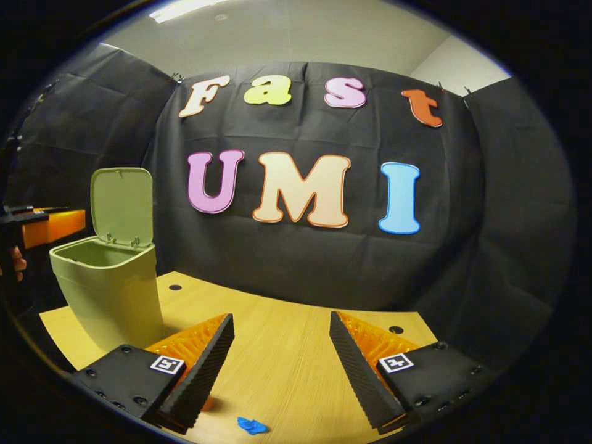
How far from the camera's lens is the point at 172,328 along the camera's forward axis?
403mm

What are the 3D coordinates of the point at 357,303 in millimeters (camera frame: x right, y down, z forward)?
(232, 327, 665)

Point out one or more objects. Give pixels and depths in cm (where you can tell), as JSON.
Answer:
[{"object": "bare tabletop", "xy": [283, 357], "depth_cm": 37.6}, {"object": "bin", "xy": [110, 295], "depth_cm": 18.6}, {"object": "small blue scrap", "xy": [253, 425]}]

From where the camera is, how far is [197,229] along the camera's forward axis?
791mm

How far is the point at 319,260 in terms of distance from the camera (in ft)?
2.270

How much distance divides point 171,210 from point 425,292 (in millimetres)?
1160

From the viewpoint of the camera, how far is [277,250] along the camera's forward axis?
72.2 cm

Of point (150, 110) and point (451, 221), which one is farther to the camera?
point (150, 110)

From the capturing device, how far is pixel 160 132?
2.885 ft

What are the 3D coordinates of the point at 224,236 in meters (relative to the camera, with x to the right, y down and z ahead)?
(-0.282, 0.060, 0.765)

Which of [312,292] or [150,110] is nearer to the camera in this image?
[312,292]

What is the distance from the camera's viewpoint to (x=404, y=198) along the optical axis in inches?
24.89

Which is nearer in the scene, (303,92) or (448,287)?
(448,287)

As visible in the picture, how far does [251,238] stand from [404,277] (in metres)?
0.587

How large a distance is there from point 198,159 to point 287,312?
0.792 metres

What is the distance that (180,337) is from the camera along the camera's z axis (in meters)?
0.088

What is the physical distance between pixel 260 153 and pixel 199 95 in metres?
0.681

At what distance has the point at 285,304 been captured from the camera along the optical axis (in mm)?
678
